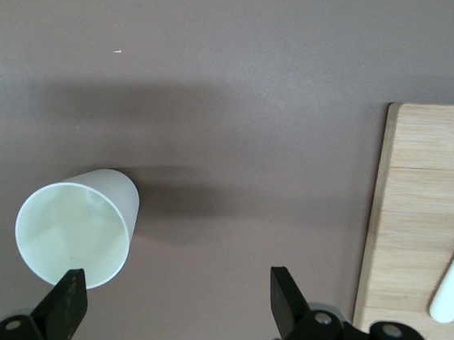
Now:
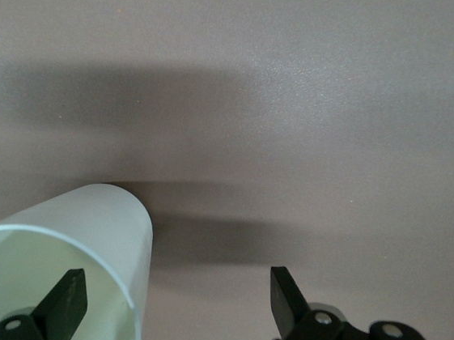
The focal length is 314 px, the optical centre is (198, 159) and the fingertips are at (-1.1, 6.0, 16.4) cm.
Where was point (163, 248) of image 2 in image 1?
[146, 210]
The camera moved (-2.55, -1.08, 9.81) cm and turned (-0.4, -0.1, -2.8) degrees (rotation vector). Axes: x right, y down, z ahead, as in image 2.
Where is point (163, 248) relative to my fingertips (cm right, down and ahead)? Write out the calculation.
Same point in image 1: (146, 210)
Lens distortion: small
Without the rotation = (146, 210) rotated by (0.4, 0.1, 2.8) degrees = (144, 205)
Parallax in y = 205 − 248 = -43 px
Pixels from centre = 205 − 159 = 46 px
Depth = (focal length × move down − pixels from centre × move ahead) / parallax = (314 × (-1.08) − 46 × 9.81) / (-43) = (-339.12 − 451.26) / (-43) = -790.38 / (-43) = 18.4 cm
Right of the camera = (x − centre x) × depth / focal length = (163 − 198) × 18.4 / 314 = -2.1 cm
Down from the camera = (y − centre y) × depth / focal length = (248 − 159) × 18.4 / 314 = 5.2 cm
Offset = (right, down, depth) − fingertips = (-2.1, 5.2, 18.4) − (-1.1, 6.0, 16.4) = (-1.0, -0.8, 2.0) cm
Is that point where the fingertips would close? no
